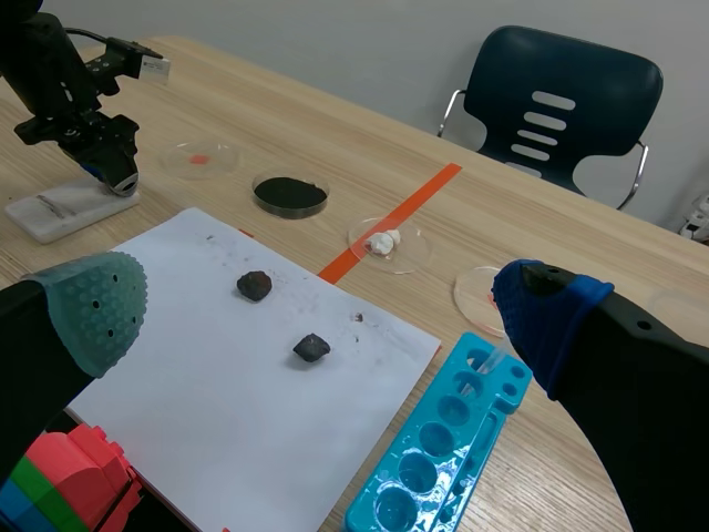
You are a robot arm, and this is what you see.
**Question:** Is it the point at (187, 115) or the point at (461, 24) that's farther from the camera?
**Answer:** The point at (461, 24).

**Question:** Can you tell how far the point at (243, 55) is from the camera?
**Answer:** Roughly 139.9 centimetres.

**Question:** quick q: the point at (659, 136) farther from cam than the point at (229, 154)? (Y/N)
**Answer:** Y.

